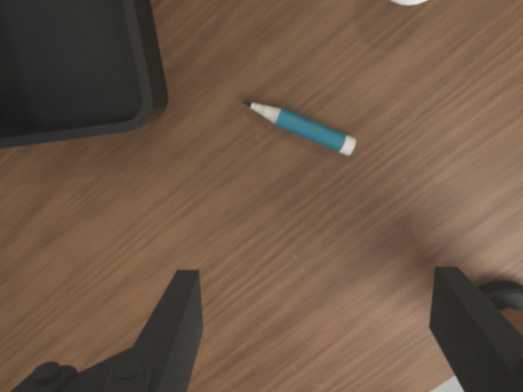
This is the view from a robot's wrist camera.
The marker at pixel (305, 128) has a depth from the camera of 36.3cm.
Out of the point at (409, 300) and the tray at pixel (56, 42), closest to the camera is the tray at pixel (56, 42).
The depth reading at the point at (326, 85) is 36.8cm.
